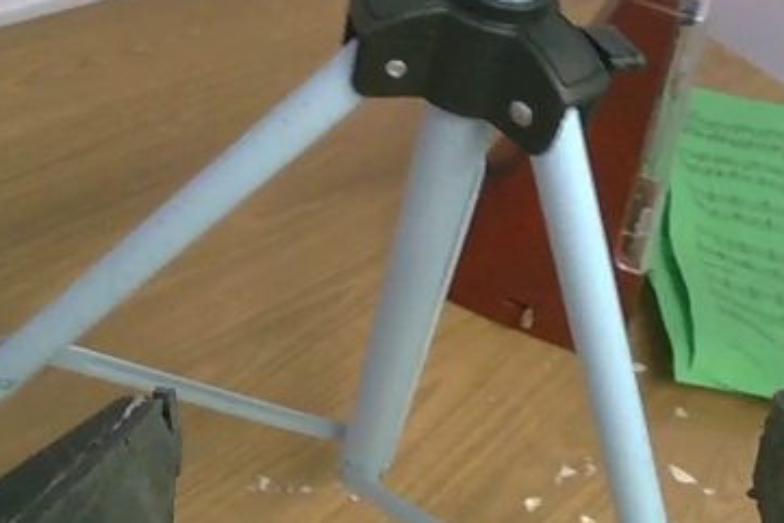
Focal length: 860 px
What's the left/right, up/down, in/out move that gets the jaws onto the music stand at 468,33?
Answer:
Right: 0.2 centimeters; up: 1.2 centimeters; forward: 11.0 centimeters
